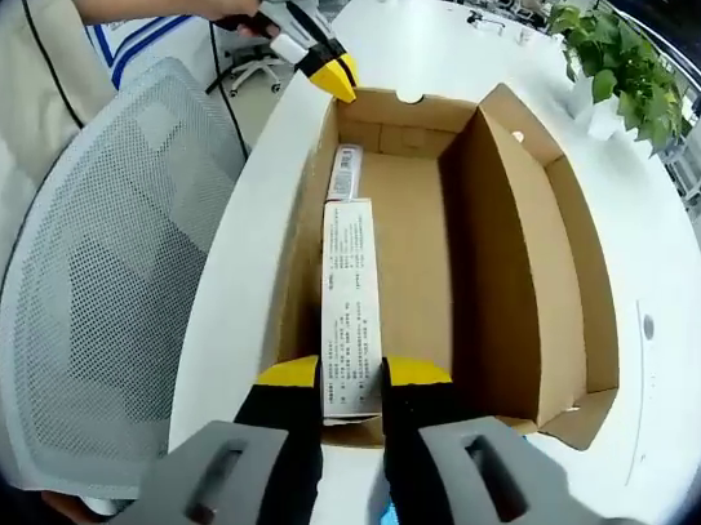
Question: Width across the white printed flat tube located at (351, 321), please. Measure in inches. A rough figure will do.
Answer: About 1 inch

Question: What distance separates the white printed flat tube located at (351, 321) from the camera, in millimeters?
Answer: About 119 millimeters

